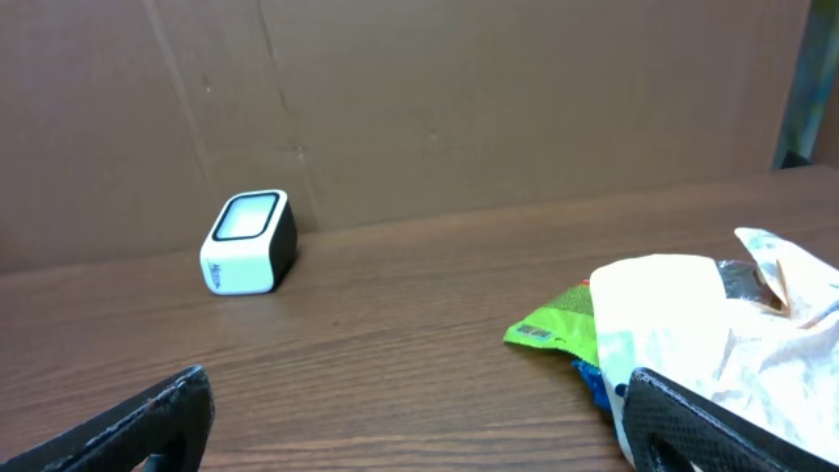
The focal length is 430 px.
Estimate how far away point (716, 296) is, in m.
0.237
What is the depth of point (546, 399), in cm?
30.9
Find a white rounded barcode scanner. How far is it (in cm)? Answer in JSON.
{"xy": [249, 249], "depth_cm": 49.0}
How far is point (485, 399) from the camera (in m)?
0.318
